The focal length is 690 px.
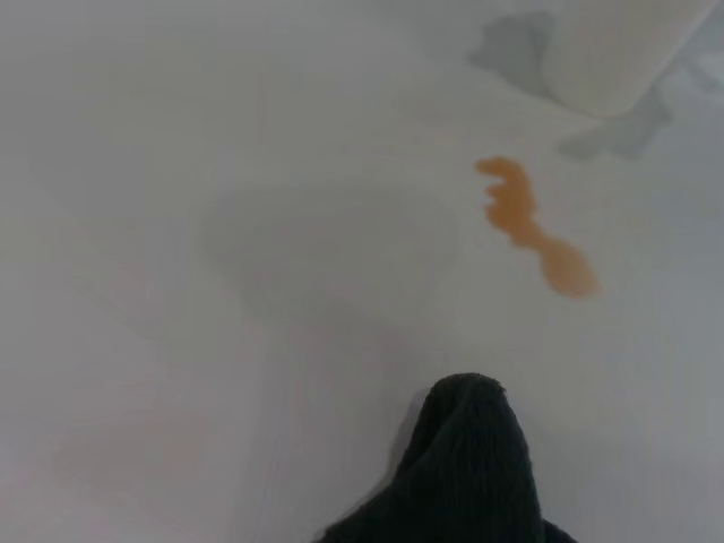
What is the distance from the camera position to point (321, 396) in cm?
23.0

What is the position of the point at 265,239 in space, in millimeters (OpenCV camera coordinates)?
(-34, -13, 263)

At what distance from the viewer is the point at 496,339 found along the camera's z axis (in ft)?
0.85

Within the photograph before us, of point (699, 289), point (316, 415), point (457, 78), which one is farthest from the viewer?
point (457, 78)

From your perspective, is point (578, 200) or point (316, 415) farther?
point (578, 200)

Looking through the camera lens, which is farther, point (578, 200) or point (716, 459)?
point (578, 200)

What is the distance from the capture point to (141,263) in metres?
0.24

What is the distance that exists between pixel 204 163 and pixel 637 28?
195 mm

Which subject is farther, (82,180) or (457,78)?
(457,78)

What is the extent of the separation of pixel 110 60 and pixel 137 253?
0.342 ft

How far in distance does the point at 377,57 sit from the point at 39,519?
25.3cm

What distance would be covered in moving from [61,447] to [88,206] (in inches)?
3.61

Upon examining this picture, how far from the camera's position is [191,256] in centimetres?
25.1

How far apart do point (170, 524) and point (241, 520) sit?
2.0 centimetres

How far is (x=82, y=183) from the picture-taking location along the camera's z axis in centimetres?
25.9

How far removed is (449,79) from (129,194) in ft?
0.56

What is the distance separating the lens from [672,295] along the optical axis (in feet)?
0.96

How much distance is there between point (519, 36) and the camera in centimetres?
38.2

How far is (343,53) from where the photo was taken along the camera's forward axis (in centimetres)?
34.0

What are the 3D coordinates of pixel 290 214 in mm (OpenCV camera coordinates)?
(-25, -24, 273)

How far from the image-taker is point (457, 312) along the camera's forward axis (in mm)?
263

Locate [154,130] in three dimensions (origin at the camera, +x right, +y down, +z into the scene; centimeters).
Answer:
(-8.1, -5.9, 28.2)

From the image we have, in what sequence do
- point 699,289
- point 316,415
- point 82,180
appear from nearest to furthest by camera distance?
point 316,415 → point 82,180 → point 699,289
